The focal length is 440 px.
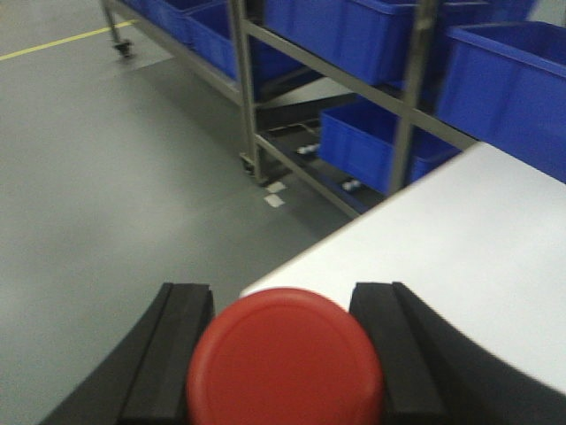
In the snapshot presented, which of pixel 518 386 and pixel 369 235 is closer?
pixel 518 386

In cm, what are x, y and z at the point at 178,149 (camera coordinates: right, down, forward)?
(-47.6, -22.6, 201.1)

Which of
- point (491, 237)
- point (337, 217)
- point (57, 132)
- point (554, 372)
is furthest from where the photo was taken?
point (57, 132)

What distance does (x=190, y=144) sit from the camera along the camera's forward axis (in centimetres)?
203.5

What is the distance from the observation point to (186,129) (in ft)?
6.984

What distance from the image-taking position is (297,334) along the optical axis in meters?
0.089

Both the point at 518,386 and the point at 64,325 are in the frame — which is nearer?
the point at 518,386

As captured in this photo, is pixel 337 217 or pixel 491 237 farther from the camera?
pixel 337 217

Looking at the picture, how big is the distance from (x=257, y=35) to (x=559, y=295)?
3.512ft

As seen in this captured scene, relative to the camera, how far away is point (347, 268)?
1.841 feet

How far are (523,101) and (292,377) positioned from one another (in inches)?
31.07

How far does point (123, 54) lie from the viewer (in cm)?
273.3

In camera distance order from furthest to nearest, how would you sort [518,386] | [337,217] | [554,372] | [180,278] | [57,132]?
1. [57,132]
2. [337,217]
3. [180,278]
4. [554,372]
5. [518,386]

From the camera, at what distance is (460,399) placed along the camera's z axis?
72 mm

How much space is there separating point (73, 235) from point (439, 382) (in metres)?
1.762

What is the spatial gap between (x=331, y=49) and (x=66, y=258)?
116.5 cm

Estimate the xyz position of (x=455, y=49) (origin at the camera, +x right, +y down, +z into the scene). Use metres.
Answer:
(0.314, -0.271, 0.802)

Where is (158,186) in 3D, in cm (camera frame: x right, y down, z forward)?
(-51.3, -5.0, 182.5)

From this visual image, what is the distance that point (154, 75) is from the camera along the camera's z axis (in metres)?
2.553

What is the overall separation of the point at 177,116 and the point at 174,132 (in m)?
0.144

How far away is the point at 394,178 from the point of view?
1075 mm

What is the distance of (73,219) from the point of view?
1708mm

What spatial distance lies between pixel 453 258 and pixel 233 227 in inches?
44.93
